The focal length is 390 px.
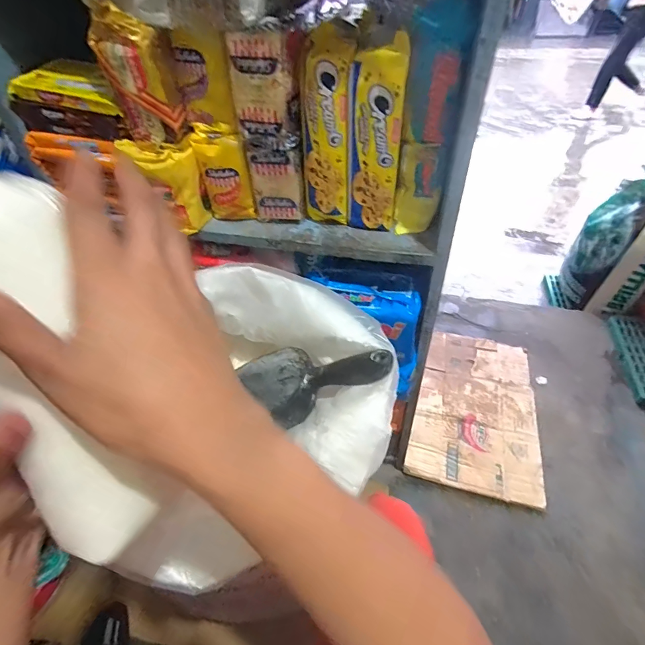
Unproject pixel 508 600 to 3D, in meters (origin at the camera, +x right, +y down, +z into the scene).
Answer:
(0.366, 0.549, 0.762)

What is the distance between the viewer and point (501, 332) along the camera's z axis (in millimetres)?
1232

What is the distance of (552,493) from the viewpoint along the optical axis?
853 millimetres

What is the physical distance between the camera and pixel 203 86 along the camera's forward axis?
16.52 inches

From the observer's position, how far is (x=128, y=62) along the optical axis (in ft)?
1.251

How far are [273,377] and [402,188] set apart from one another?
28.9cm

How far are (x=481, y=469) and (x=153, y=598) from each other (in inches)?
28.98

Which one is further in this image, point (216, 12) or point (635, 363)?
point (635, 363)

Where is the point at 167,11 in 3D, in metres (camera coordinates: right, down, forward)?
(-0.144, -0.289, 0.358)

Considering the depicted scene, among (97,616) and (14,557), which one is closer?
(14,557)

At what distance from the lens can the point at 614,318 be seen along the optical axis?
3.969ft

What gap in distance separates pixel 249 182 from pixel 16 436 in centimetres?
38.7

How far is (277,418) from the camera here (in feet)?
1.333

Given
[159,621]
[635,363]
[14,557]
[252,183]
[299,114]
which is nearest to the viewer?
[14,557]

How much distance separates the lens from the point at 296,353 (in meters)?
0.473

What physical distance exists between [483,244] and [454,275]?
0.312 meters

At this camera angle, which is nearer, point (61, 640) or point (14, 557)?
point (14, 557)

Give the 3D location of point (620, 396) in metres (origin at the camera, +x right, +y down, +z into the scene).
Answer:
(0.786, 0.195, 1.020)

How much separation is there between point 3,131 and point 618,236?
4.829ft

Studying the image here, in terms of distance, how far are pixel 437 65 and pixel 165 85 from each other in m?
0.282

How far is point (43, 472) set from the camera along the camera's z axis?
18.5cm

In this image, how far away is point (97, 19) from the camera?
1.196ft

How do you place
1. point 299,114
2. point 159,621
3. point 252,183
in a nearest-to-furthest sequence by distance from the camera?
point 299,114 → point 252,183 → point 159,621
